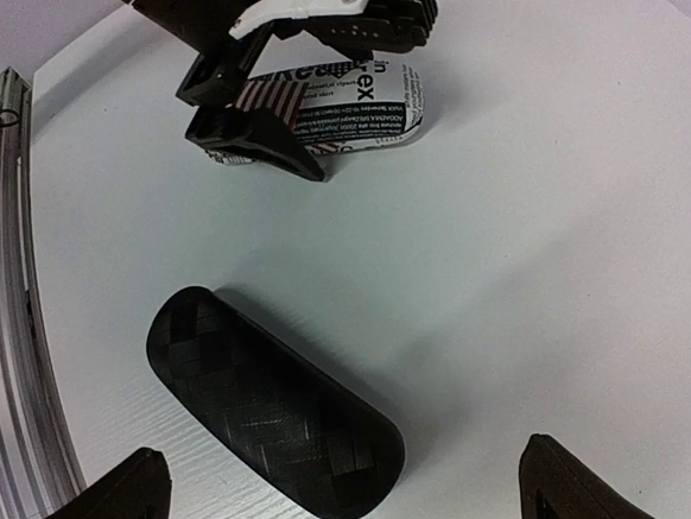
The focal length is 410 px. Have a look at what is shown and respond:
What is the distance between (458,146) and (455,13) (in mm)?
158

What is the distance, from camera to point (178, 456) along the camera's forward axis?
217 millimetres

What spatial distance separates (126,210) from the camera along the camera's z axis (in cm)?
29.4

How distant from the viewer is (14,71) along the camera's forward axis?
0.438 metres

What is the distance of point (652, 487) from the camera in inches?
6.39

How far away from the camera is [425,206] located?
0.821 feet

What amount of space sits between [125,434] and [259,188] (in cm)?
19.3

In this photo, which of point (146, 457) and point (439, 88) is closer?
point (146, 457)

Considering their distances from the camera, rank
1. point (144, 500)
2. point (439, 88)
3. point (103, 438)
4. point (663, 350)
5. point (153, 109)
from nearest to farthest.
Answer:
point (144, 500) < point (663, 350) < point (103, 438) < point (439, 88) < point (153, 109)

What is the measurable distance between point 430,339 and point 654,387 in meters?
0.142

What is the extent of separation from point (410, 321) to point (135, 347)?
7.18 inches

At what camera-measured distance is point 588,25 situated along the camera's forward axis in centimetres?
29.2

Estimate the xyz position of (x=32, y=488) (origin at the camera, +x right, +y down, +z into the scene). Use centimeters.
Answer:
(-23.4, 17.1, 20.9)

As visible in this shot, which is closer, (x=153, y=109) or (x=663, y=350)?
(x=663, y=350)

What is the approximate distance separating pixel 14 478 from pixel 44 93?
0.461 m

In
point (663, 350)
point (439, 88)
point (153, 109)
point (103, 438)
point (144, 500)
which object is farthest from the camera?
point (153, 109)

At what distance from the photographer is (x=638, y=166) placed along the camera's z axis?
23.5 cm

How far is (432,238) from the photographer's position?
0.242 metres

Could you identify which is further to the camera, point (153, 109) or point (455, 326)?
point (153, 109)

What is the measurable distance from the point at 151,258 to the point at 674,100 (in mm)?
440

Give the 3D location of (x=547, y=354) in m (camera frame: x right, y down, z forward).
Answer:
(0.113, 0.052, 0.205)

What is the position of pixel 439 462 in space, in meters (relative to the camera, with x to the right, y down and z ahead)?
(0.050, 0.107, 0.195)

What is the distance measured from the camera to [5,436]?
22.8 centimetres
